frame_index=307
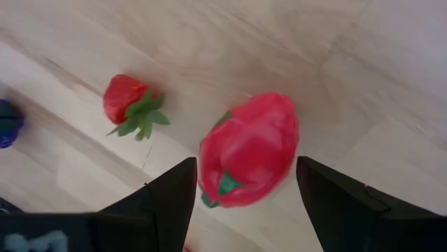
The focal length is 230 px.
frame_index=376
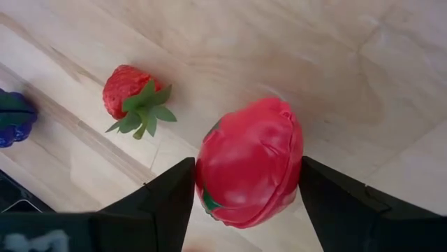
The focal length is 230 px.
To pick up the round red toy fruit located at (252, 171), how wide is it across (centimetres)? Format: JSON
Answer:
{"estimate_cm": 5}
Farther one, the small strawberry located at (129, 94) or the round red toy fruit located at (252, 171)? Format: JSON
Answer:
{"estimate": "small strawberry"}
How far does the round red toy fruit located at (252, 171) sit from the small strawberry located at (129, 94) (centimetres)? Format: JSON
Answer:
{"estimate_cm": 7}
